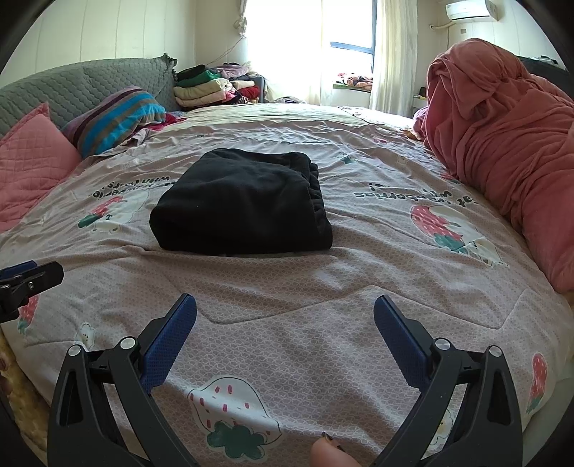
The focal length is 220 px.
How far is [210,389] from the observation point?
0.366 ft

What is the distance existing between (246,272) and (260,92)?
2646 millimetres

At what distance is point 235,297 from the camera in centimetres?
17.7

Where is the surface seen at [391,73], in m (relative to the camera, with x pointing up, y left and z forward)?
(2.116, -1.386, 2.022)

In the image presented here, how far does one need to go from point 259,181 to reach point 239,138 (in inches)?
17.25

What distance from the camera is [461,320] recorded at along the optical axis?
138 mm

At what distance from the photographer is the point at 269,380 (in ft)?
0.395

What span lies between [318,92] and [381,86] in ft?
2.734

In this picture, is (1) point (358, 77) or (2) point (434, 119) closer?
(2) point (434, 119)

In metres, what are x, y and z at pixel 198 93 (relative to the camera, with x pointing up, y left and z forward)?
(1.264, 0.768, 1.552)

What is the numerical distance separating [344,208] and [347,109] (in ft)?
4.966

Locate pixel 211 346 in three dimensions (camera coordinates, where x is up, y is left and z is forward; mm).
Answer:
(-80, 54, 139)

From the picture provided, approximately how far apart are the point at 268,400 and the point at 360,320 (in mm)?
90

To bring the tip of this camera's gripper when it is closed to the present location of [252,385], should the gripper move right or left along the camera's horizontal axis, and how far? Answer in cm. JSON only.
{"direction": "left", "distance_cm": 2.2}

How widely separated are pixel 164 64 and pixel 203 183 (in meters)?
2.010

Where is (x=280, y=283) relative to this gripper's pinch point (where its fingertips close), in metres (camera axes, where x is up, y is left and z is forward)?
(-0.005, 0.005, 0.059)

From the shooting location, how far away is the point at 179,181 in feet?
0.808

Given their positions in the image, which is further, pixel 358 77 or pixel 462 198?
pixel 358 77

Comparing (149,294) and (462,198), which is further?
(462,198)

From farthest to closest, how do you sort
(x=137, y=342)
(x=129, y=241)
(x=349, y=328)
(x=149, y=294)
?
1. (x=129, y=241)
2. (x=149, y=294)
3. (x=349, y=328)
4. (x=137, y=342)

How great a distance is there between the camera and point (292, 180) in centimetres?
23.8

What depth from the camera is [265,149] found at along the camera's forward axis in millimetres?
518

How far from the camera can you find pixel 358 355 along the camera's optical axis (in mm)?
131

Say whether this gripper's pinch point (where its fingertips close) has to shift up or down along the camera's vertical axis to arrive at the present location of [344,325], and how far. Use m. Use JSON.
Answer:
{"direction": "down", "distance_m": 0.031}

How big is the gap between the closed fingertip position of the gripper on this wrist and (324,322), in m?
0.049

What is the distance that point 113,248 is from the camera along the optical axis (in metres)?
0.227

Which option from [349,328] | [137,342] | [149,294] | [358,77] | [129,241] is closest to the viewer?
[137,342]
